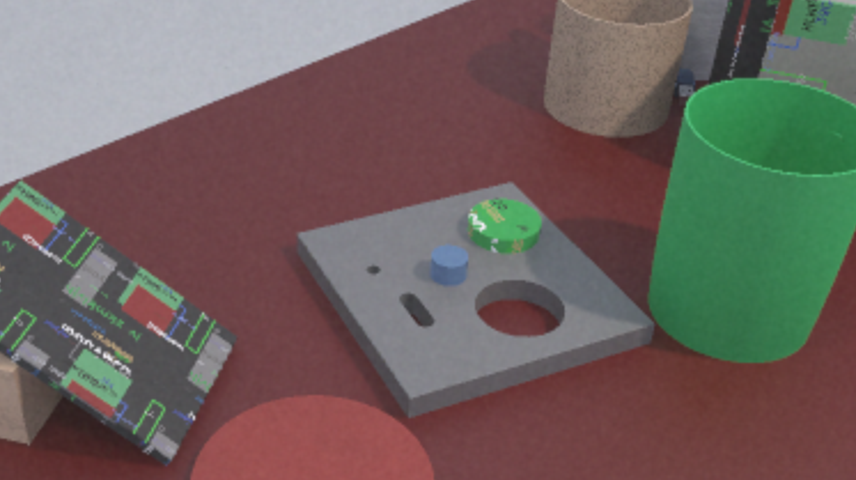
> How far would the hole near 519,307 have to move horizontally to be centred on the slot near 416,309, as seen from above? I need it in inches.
2
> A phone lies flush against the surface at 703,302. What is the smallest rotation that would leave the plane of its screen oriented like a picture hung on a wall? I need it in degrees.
3
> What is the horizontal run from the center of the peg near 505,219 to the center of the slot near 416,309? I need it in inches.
3
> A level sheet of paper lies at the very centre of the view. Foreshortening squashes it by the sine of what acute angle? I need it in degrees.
36
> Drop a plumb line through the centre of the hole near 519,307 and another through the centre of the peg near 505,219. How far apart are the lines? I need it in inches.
2
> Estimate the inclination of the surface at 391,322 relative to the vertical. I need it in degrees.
90
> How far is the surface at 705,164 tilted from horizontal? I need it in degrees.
90
